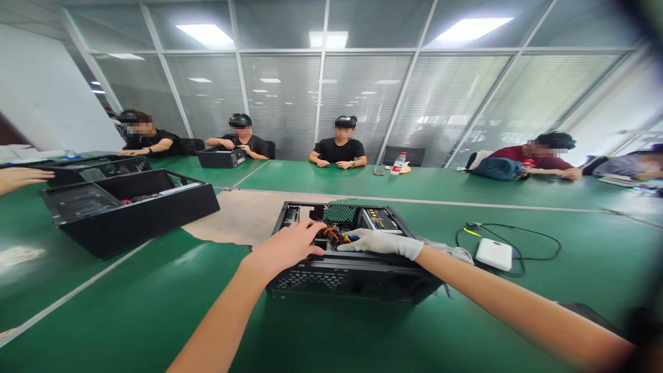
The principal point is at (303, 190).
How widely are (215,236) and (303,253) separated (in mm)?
449

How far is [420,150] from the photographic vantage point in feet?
7.000

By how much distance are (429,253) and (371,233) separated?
0.104 meters

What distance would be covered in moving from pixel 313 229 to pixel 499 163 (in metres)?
1.878

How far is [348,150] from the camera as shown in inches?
62.63

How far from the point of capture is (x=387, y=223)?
18.00 inches

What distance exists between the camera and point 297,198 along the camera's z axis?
2.823 feet

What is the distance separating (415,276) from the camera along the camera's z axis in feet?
1.004

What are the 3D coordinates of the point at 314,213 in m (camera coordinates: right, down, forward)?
(0.039, 0.108, 0.577)

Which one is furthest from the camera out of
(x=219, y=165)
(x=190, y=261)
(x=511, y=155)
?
(x=511, y=155)

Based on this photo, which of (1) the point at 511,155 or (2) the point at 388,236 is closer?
(2) the point at 388,236

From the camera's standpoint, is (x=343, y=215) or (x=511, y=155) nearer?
(x=343, y=215)

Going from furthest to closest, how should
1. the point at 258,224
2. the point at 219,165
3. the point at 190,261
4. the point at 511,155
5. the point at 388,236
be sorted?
the point at 511,155 → the point at 219,165 → the point at 258,224 → the point at 190,261 → the point at 388,236

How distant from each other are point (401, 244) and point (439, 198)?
1.005 m

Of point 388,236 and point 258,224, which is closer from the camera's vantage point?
point 388,236

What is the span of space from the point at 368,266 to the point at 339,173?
116.8 cm

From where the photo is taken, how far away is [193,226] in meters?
0.646

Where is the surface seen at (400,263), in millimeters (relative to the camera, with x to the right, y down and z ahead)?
(197, 198, 331)

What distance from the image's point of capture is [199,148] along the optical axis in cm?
280.9

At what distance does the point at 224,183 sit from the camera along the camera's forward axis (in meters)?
1.061

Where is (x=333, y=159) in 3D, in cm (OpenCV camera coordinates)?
(29.2, -39.4, 158.9)

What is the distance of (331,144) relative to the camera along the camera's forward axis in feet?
5.244

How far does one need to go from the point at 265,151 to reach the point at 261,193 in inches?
42.30
